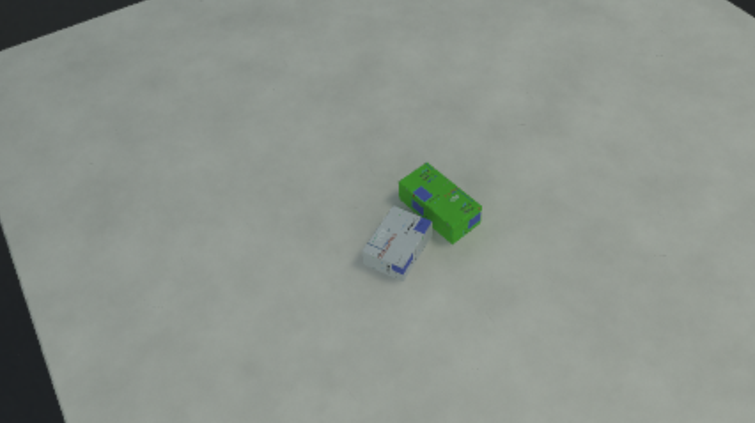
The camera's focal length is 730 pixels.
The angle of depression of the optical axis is 52°.
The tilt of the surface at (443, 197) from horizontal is 0°.
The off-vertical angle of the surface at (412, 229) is 89°.
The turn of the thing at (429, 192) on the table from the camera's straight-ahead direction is 36°.
